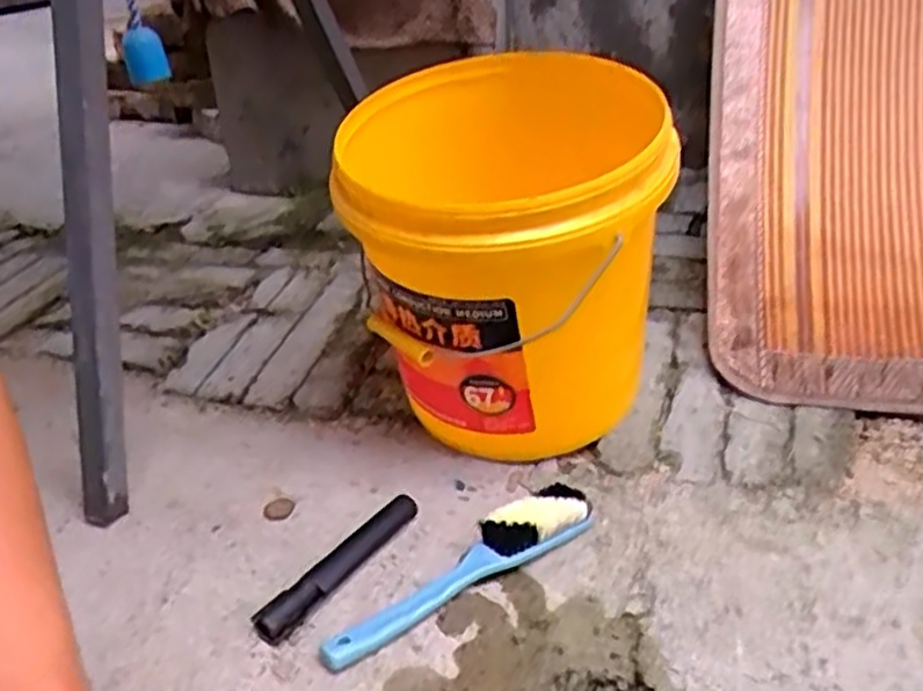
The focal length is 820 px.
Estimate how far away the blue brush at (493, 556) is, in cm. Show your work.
Opposite edges: (321, 645), (585, 494)
True size parallel to the image plane ≈ 22.1 cm
Apparent size = √((585 - 321)² + (645 - 494)²) = 304 px
Depth = focal length · true size / apparent size = 820 · 22.1 / 304 = 59.6 cm
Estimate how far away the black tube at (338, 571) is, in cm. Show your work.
Opposite edges: (259, 634), (416, 503)
True size parallel to the image plane ≈ 15.2 cm
Apparent size = √((416 - 259)² + (634 - 503)²) = 204 px
Depth = focal length · true size / apparent size = 820 · 15.2 / 204 = 61.1 cm
